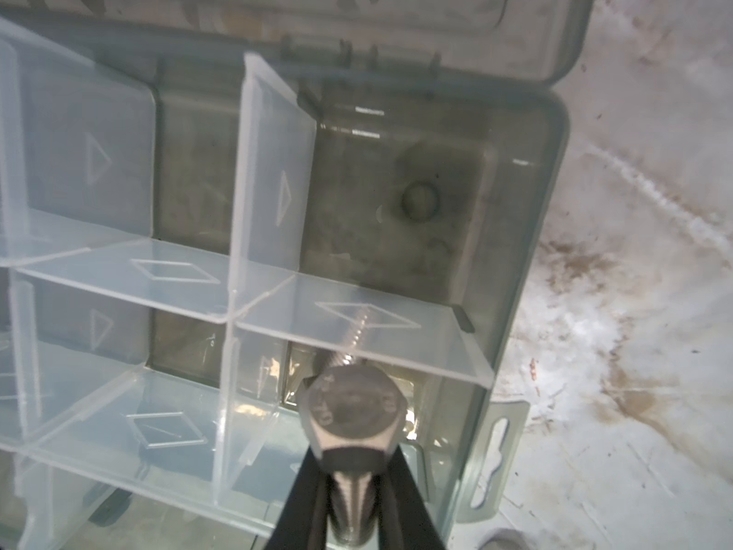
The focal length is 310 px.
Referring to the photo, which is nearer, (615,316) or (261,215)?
(261,215)

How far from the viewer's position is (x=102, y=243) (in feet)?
0.38

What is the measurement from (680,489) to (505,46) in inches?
7.30

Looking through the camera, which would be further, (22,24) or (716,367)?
(716,367)

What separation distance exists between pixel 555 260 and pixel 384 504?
105 millimetres

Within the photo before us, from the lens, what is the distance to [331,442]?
0.07 m

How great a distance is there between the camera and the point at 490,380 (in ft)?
0.26

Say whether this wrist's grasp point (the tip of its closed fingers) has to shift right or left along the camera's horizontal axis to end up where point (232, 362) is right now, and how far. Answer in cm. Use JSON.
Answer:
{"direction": "left", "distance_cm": 3.4}

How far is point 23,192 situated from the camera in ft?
0.29

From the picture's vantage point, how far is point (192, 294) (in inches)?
3.76

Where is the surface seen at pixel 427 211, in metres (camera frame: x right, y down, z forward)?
(0.025, -0.024, 0.126)

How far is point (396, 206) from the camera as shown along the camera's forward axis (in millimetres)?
127

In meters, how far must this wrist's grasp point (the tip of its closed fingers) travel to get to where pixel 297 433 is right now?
0.05

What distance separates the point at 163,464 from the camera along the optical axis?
0.11 meters

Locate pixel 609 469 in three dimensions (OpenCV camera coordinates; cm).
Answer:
(10.7, 8.0, 14.0)

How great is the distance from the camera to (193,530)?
181 millimetres

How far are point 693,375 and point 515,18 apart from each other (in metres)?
0.15

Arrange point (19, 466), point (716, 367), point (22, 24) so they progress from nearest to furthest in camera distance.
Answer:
1. point (22, 24)
2. point (19, 466)
3. point (716, 367)

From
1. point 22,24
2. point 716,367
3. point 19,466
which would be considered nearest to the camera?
point 22,24

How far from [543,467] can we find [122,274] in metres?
0.19

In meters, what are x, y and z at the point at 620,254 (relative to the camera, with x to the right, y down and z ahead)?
(0.098, -0.008, 0.122)

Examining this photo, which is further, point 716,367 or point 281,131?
point 716,367

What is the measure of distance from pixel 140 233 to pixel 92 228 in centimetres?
2.3

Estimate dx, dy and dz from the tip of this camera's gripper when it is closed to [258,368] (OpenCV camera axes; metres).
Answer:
(-0.034, -0.019, 0.014)

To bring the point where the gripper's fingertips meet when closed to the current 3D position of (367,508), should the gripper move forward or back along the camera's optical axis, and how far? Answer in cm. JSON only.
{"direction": "back", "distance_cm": 1.7}

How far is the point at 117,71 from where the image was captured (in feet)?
0.36

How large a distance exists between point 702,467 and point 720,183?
4.27 inches
